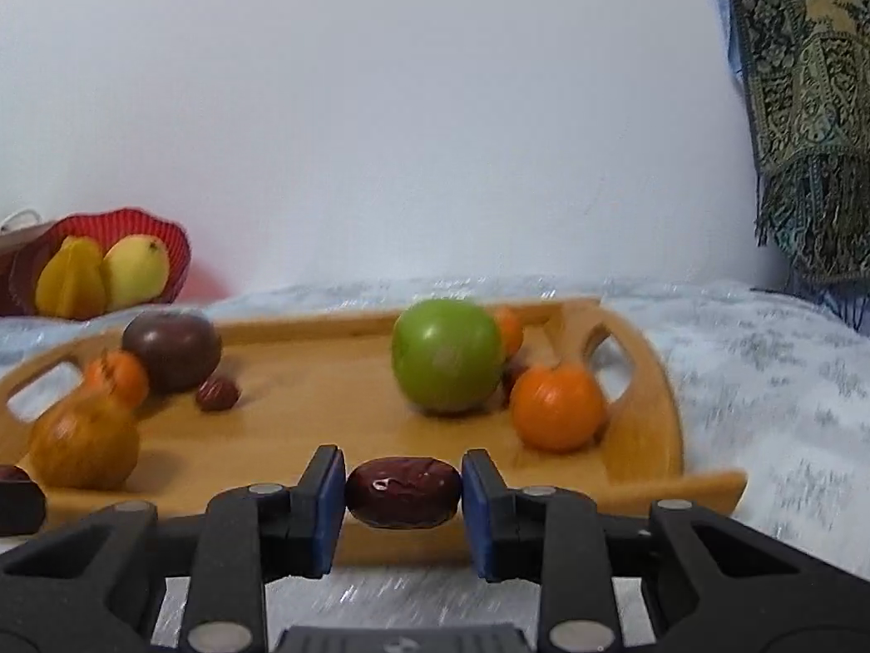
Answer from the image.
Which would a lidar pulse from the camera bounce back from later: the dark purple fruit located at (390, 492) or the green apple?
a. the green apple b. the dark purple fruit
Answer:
a
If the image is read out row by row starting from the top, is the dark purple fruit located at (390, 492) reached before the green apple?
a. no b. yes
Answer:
a
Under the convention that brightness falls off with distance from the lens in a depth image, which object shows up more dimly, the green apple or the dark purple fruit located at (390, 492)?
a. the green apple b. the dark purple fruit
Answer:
a
